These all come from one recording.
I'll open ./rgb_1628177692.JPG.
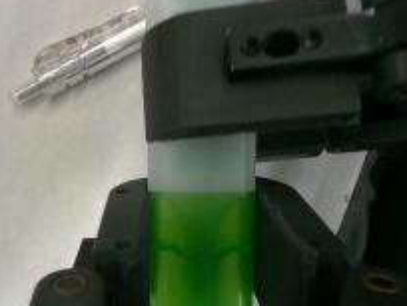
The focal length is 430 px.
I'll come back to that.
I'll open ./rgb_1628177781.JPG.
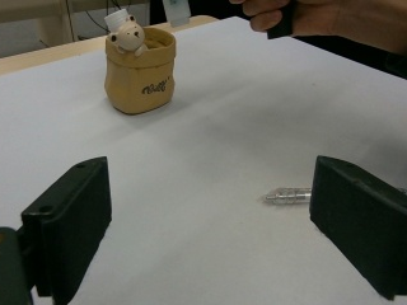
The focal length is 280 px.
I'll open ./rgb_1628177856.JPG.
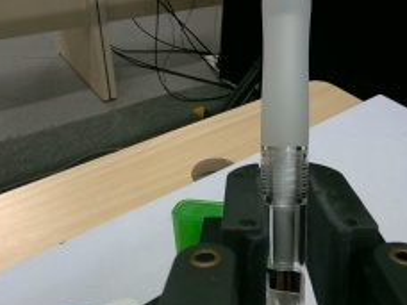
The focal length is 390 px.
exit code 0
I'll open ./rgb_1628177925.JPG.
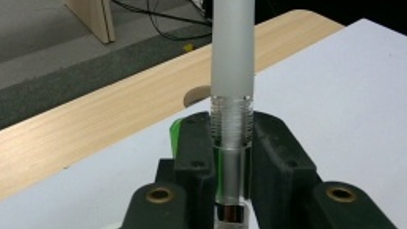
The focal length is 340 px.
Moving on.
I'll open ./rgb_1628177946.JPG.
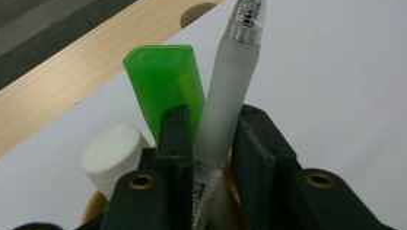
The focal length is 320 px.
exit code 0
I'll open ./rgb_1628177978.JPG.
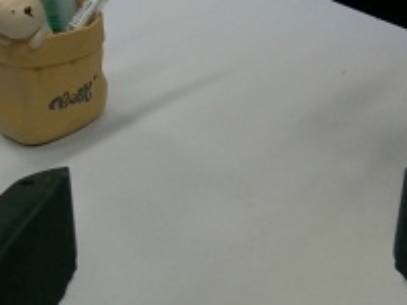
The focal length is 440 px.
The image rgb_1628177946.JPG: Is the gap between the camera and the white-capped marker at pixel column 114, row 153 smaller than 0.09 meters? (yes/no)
No.
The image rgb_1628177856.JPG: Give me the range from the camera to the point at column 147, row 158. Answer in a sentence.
The distance between the lens and the point at column 147, row 158 is 0.401 meters.
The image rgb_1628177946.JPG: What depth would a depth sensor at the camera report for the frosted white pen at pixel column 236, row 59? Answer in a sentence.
The distance from the camera to the frosted white pen at pixel column 236, row 59 is 0.085 meters.
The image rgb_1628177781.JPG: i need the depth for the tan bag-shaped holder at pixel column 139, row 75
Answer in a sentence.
The photo places the tan bag-shaped holder at pixel column 139, row 75 at a depth of 0.293 meters.
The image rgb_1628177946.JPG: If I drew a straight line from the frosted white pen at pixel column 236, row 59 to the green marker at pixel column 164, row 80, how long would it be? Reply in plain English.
Straight-line distance, the frosted white pen at pixel column 236, row 59 to the green marker at pixel column 164, row 80: 0.022 meters.
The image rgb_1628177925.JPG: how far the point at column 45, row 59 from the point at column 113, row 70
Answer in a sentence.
The 3D distance between the point at column 45, row 59 and the point at column 113, row 70 comes to 0.342 meters.
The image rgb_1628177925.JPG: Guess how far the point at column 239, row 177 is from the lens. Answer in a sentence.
The estimated depth of the point at column 239, row 177 from the camera is 0.095 meters.
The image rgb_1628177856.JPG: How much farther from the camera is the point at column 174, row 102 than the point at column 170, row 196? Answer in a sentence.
The camera's distance to the point at column 174, row 102 is greater than its distance to the point at column 170, row 196 by 1.442 meters.
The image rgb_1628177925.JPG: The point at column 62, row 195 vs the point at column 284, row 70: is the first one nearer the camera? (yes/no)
Yes.
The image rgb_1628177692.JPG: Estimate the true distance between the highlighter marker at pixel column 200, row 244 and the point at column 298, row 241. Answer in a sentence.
Between the highlighter marker at pixel column 200, row 244 and the point at column 298, row 241, the distance is 0.019 meters.
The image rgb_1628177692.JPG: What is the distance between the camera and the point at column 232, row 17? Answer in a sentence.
The camera is separated from the point at column 232, row 17 by 0.068 meters.
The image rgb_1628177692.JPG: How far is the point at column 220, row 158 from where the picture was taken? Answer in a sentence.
Measured from the camera, the point at column 220, row 158 is 0.080 meters away.
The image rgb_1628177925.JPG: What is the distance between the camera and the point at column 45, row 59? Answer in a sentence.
The camera sees the point at column 45, row 59 at a depth of 1.591 meters.
